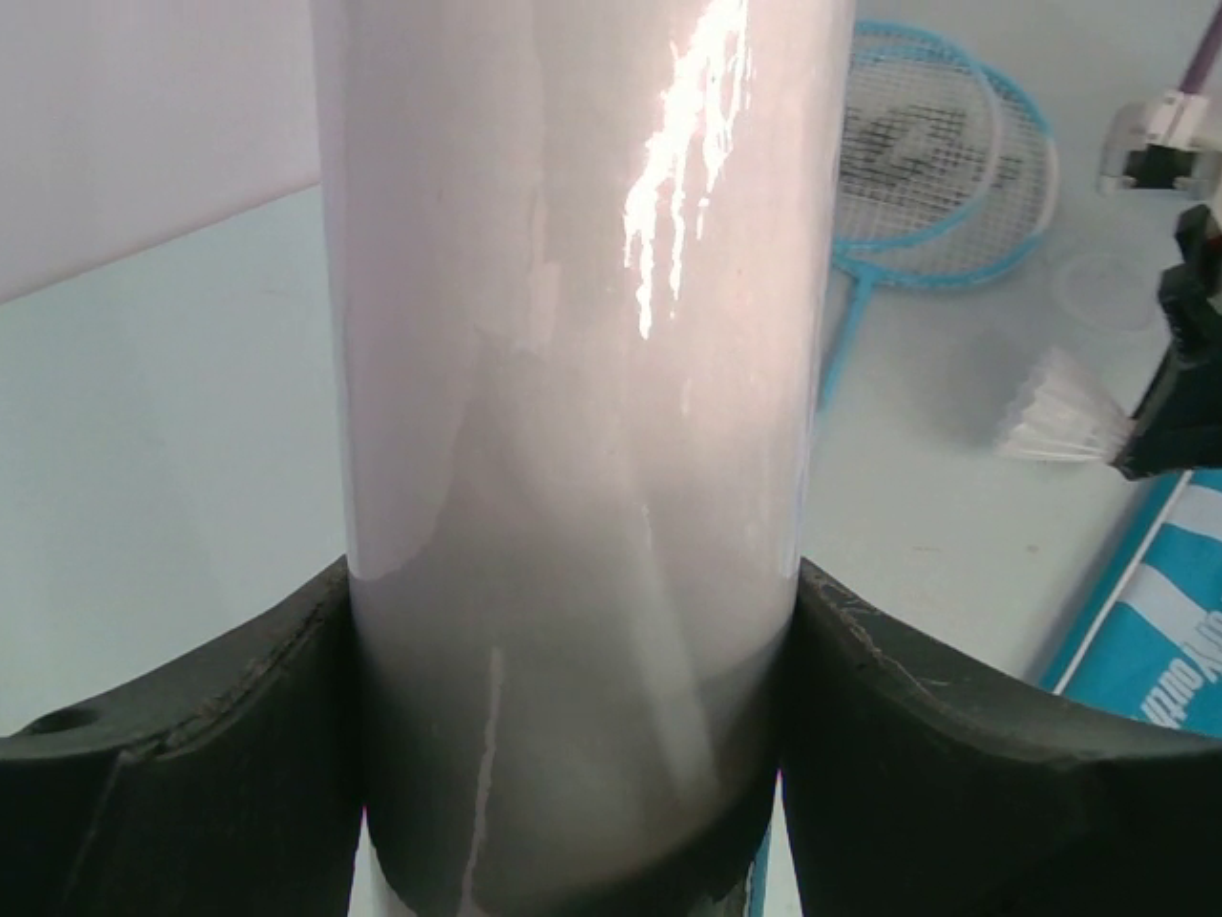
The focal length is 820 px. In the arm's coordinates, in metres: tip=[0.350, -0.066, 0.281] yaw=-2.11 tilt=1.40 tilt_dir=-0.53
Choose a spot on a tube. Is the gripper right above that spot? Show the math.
Tube: at (583, 148)
Where the gripper would land: (576, 559)
Offset right in the image: about 0.004 m
Offset up in the image: about 0.006 m
Image right, in the arm's axes = (cos(yaw), sin(yaw)) = (cos(-2.11), sin(-2.11)) = (-0.513, -0.858)
Image up, in the arm's axes = (-sin(yaw), cos(yaw)) = (0.858, -0.513)
Move = offset right * image right + offset up * image up = 0.004 * (-0.513, -0.858) + 0.006 * (0.858, -0.513) = (0.003, -0.007) m
New position = tip + move = (0.350, -0.066) + (0.003, -0.007) = (0.353, -0.073) m
Distance to move = sqrt(0.003^2 + (-0.007)^2) = 0.008 m
Lined up (within 0.02 m)? 0.008 < 0.02, so yes
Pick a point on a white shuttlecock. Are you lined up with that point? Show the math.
White shuttlecock: at (1066, 425)
Where the gripper would land: (576, 559)
Offset right in the image: about 0.257 m
Offset up in the image: about 0.178 m
Image right, in the arm's axes = (cos(yaw), sin(yaw)) = (cos(-2.11), sin(-2.11)) = (-0.513, -0.858)
Image up, in the arm's axes = (-sin(yaw), cos(yaw)) = (0.858, -0.513)
Move = offset right * image right + offset up * image up = 0.257 * (-0.513, -0.858) + 0.178 * (0.858, -0.513) = (0.021, -0.312) m
New position = tip + move = (0.350, -0.066) + (0.021, -0.312) = (0.371, -0.378) m
Distance to move = sqrt(0.021^2 + (-0.312)^2) = 0.313 m
Lined up (within 0.02 m)? 0.313 >= 0.02, so no
